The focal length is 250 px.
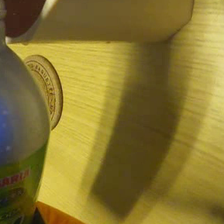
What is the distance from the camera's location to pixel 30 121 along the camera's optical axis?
82 mm

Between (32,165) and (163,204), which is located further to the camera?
(163,204)

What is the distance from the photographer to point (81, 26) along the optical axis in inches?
4.68

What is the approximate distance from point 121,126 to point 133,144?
0.074ft

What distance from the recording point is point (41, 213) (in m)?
0.13

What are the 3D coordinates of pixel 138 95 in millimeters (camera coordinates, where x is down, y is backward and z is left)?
(-16, -222, -24)

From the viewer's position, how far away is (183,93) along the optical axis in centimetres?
19.4

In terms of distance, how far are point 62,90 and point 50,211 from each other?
182mm

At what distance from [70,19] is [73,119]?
0.19 meters

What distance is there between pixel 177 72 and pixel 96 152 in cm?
13.0

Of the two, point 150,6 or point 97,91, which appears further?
point 97,91

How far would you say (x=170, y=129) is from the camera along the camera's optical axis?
0.21 m

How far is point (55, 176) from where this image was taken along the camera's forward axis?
32.6 cm

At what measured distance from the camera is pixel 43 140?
9.2 cm

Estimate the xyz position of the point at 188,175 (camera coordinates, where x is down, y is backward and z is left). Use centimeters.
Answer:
(5.6, -19.9, -6.9)

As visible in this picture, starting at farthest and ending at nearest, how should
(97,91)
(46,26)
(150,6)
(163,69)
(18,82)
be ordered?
(97,91)
(163,69)
(150,6)
(46,26)
(18,82)

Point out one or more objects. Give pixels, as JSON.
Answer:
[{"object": "coaster", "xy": [48, 88]}]

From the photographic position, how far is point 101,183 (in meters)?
0.27
